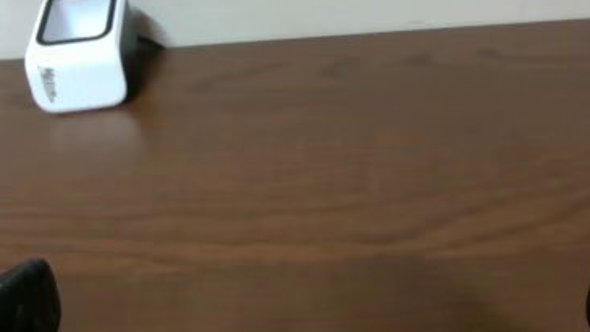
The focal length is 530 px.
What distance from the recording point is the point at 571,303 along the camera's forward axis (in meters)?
0.279

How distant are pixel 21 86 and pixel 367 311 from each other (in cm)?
46.3

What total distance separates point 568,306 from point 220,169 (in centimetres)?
25.1

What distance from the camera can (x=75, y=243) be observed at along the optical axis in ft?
1.183

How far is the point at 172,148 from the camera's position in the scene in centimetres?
44.3

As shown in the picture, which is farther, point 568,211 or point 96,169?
point 96,169

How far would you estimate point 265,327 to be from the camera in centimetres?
29.1

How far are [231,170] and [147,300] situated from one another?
124 millimetres

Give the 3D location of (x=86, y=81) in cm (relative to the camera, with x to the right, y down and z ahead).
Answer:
(-19.1, -7.8, 48.3)

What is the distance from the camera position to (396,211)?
351 millimetres

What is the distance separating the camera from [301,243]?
0.338m

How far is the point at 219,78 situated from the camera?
537 mm

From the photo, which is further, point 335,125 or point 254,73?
point 254,73

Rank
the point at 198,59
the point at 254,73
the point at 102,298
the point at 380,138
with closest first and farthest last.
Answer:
the point at 102,298 < the point at 380,138 < the point at 254,73 < the point at 198,59

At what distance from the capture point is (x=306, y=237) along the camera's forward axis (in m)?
0.341

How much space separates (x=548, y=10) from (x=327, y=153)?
0.337 m

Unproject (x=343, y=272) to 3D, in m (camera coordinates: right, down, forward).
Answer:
(0.029, 0.062, 0.314)

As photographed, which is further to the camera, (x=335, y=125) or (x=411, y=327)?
(x=335, y=125)

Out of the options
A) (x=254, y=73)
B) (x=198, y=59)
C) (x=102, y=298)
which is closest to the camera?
(x=102, y=298)

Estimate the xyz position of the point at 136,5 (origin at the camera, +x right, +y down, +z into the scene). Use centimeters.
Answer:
(-17.8, -18.0, 58.2)

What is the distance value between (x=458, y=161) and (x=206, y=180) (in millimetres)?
189

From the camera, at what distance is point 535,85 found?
1.506 ft

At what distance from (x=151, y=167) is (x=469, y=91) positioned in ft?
0.927
